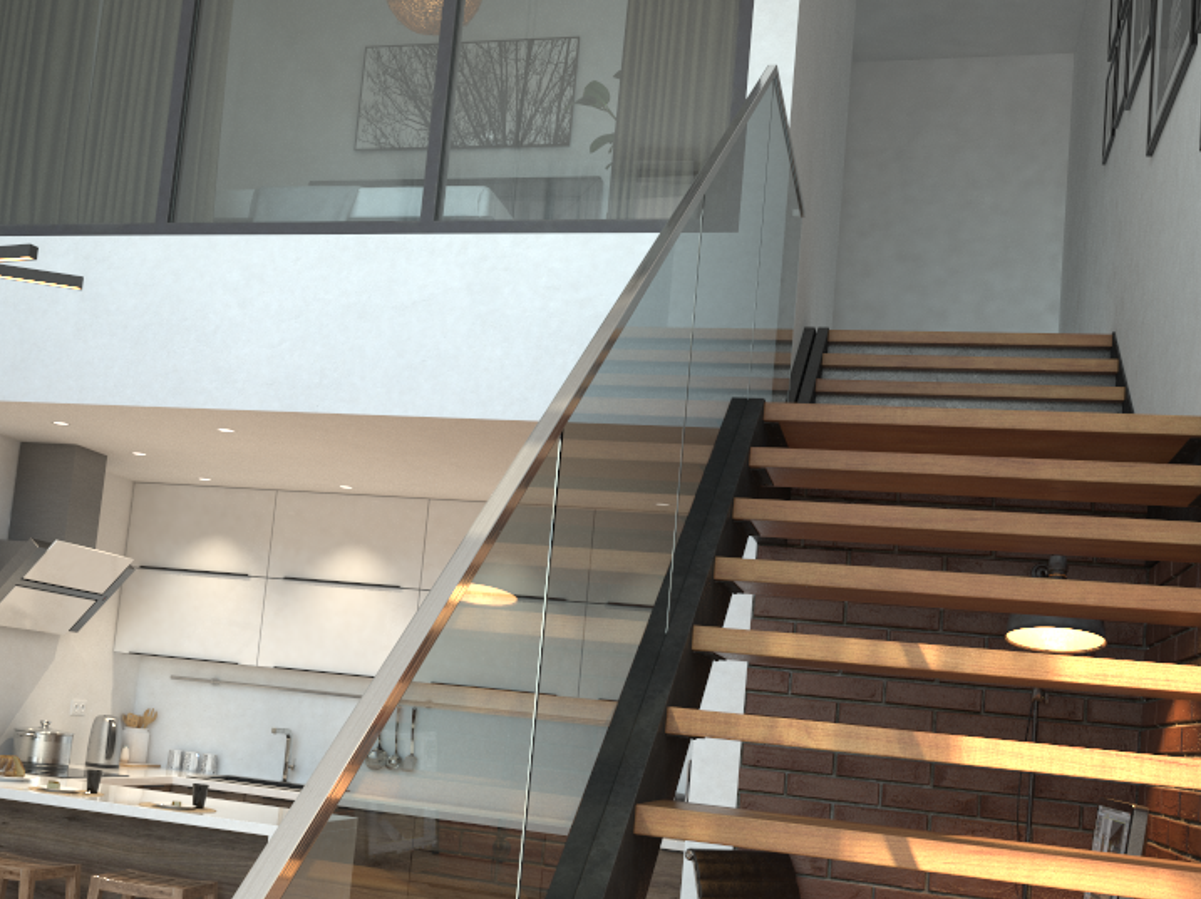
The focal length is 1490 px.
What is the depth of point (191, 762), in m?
8.11
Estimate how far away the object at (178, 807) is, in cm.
578.2
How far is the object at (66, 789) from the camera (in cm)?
598.1
